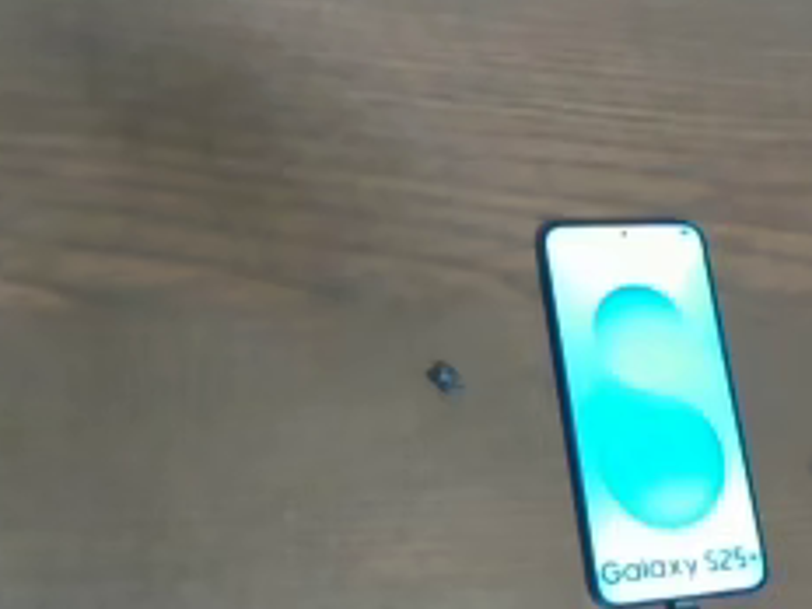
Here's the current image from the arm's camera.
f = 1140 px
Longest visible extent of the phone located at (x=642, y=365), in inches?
6in.

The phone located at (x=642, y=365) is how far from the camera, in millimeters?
471mm.

